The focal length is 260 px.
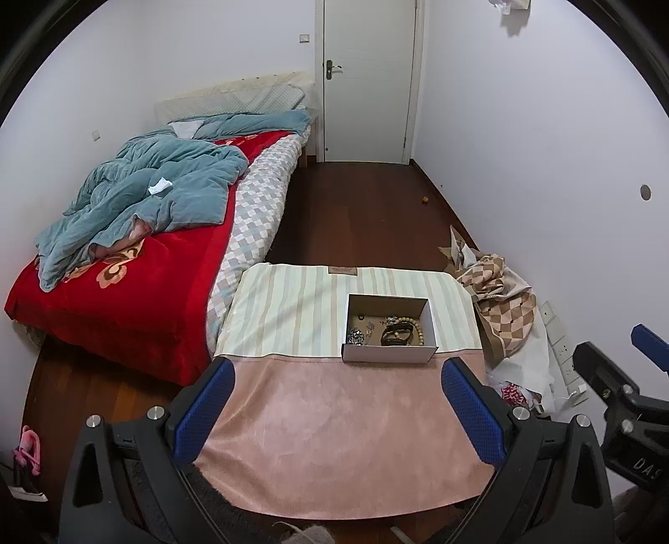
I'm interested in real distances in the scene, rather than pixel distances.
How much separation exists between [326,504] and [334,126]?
8.331 ft

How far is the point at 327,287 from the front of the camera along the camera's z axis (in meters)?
0.623

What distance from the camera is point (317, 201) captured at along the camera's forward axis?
1.785 metres

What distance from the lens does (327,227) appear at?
1562 millimetres

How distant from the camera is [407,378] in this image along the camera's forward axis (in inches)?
18.56

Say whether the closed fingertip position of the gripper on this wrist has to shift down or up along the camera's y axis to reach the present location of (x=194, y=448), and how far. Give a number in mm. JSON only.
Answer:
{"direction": "down", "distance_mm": 23}

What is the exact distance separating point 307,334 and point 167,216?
0.633 m

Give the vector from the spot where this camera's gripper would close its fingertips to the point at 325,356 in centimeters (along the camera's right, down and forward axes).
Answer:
(-2.1, 11.2, 37.4)

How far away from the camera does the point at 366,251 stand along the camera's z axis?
1420 mm

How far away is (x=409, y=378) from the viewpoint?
18.56 inches

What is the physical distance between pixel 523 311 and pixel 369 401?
75.4 cm

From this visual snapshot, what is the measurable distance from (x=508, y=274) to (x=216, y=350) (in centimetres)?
112.0

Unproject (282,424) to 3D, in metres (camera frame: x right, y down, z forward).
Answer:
(-0.097, 0.252, 0.402)

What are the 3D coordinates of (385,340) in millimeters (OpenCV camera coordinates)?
(98, 113, 500)

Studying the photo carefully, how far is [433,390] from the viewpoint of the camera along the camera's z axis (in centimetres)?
45.1

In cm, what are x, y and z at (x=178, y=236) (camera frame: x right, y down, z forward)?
(-50.0, -15.1, 69.1)

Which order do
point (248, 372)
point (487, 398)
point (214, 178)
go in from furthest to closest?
point (214, 178) → point (248, 372) → point (487, 398)

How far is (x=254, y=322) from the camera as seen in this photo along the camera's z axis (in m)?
0.548

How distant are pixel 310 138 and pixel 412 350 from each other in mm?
2300

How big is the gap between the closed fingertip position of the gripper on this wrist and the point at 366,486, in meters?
0.365

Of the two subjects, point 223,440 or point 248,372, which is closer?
point 223,440

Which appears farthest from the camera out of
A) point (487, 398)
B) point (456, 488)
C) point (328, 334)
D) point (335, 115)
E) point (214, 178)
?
point (335, 115)

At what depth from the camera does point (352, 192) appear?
6.208 feet

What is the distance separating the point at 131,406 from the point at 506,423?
122.2 cm

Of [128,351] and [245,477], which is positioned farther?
[128,351]

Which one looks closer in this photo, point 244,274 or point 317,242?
point 244,274

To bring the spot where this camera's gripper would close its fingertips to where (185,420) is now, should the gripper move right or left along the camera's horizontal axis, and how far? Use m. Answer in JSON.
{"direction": "left", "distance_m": 0.051}
